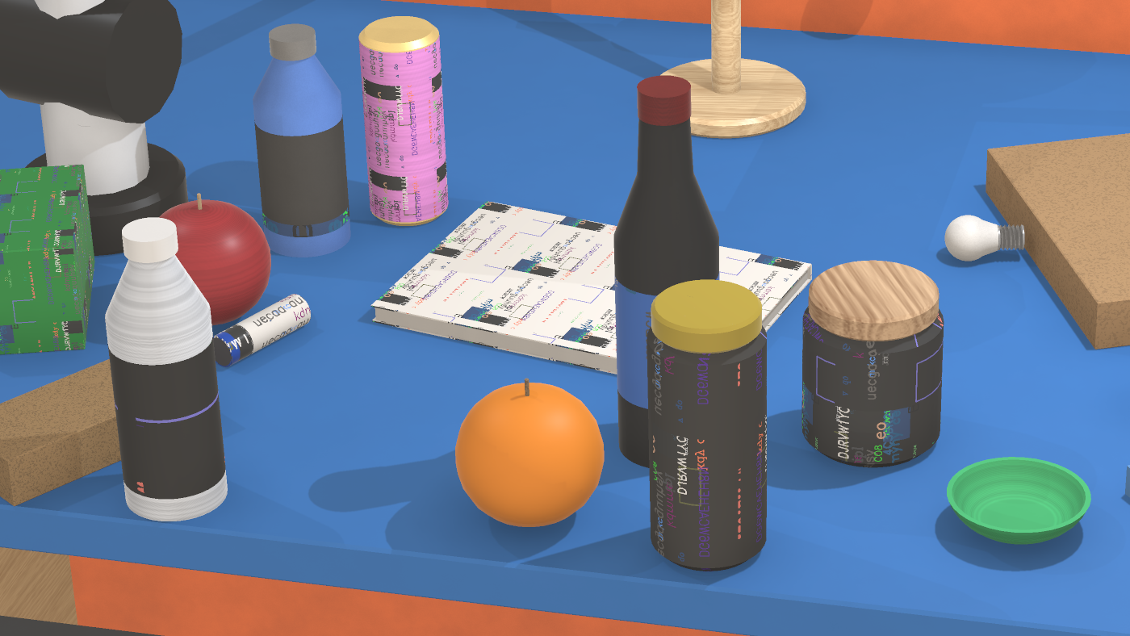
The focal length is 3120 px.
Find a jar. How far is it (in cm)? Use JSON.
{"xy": [707, 424], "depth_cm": 167.1}
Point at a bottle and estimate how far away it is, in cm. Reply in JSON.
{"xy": [165, 381], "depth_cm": 174.1}
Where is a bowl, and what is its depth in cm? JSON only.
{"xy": [1018, 499], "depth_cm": 177.1}
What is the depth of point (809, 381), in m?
1.808
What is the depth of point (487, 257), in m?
2.034
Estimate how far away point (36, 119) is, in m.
2.272
